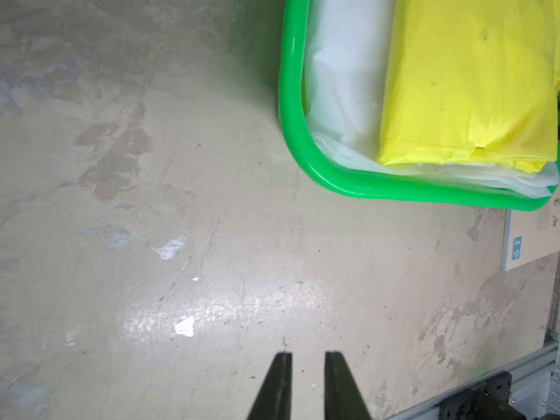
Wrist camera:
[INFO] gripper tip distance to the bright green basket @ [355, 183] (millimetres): 120
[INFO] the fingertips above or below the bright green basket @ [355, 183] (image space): below
